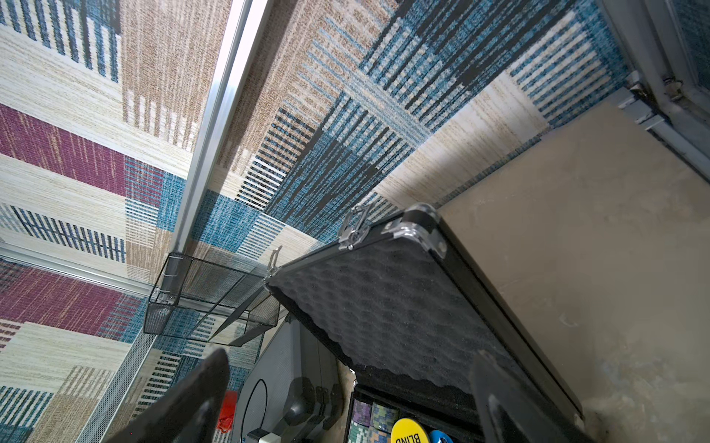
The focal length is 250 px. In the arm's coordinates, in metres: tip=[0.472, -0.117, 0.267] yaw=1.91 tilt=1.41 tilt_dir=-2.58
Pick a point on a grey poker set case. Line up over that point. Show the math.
Grey poker set case: at (390, 294)
Where the gripper would land: (610, 441)
Error right in the image ≈ -0.031 m
Error up in the image ≈ 0.065 m
Image right, in the arm's axes = (cos(yaw), sin(yaw)) = (cos(1.91), sin(1.91)) = (-0.333, 0.943)
Image up, in the arm's axes = (-sin(yaw), cos(yaw)) = (-0.943, -0.333)
Move = error right * image right + error up * image up = -0.031 * (-0.333, 0.943) + 0.065 * (-0.943, -0.333) = (-0.051, -0.051) m
Target = tip + move = (0.472, -0.117) + (-0.051, -0.051) = (0.421, -0.168) m
Distance to move = sqrt((-0.051)^2 + (-0.051)^2) = 0.072 m
Lined up before the move (within 0.02 m)? 0.072 >= 0.02, so no
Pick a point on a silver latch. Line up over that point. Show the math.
Silver latch: at (351, 234)
Where the gripper would land: (610, 441)
Error right in the image ≈ -0.015 m
Error up in the image ≈ 0.081 m
Image right, in the arm's axes = (cos(yaw), sin(yaw)) = (cos(1.91), sin(1.91)) = (-0.333, 0.943)
Image up, in the arm's axes = (-sin(yaw), cos(yaw)) = (-0.943, -0.333)
Move = error right * image right + error up * image up = -0.015 * (-0.333, 0.943) + 0.081 * (-0.943, -0.333) = (-0.071, -0.041) m
Target = tip + move = (0.472, -0.117) + (-0.071, -0.041) = (0.401, -0.158) m
Distance to move = sqrt((-0.071)^2 + (-0.041)^2) = 0.082 m
Lined up before the move (within 0.02 m)? 0.082 >= 0.02, so no
